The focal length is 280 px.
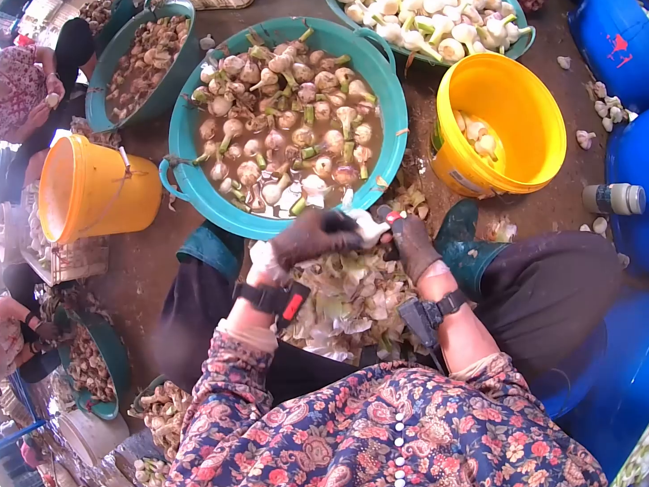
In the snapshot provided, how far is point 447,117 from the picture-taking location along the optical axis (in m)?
0.381

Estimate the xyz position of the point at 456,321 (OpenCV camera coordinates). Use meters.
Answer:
(0.177, 0.102, 0.325)

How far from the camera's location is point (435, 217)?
0.633 m

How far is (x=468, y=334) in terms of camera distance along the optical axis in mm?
316

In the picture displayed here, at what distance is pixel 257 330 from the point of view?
13.07 inches

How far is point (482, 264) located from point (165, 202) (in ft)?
2.824

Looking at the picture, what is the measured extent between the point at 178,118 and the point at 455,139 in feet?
2.053

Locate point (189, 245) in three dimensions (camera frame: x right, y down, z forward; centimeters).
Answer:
(-27.1, 0.3, 50.8)

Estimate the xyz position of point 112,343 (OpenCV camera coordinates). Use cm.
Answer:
(-86.1, 41.3, 82.1)

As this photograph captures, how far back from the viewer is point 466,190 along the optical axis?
55.2 centimetres

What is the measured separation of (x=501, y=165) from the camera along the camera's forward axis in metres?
0.588

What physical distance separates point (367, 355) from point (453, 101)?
619 mm

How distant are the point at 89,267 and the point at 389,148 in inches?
42.68

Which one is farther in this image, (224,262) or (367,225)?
(224,262)

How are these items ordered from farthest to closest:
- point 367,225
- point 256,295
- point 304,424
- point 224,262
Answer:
point 224,262
point 367,225
point 256,295
point 304,424

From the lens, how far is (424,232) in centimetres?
37.6

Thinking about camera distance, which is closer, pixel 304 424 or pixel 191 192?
pixel 304 424

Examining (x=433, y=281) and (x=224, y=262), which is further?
(x=224, y=262)

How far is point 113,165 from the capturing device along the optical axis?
54.3 cm

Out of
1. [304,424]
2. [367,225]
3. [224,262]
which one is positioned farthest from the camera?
[224,262]

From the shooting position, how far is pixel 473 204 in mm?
581

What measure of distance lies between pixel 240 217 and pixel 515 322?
21.72 inches

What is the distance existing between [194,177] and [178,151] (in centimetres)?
8.3
